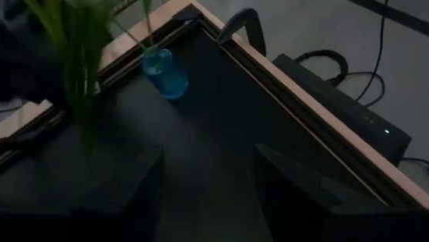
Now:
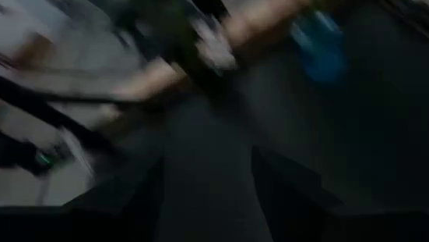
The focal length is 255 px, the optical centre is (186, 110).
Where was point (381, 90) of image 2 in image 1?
[209, 107]
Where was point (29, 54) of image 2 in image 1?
out of view
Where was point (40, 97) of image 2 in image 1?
out of view
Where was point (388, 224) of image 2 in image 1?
on the gripper
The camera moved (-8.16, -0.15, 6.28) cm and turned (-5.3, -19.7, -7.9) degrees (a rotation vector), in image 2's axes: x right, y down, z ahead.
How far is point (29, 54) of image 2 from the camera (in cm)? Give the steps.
Match in image 1: out of view, so can't triangulate
Depth by eye ≈ 491.1 cm
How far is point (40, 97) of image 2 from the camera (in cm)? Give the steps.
Match in image 1: out of view, so can't triangulate
Depth by eye ≈ 57.1 cm
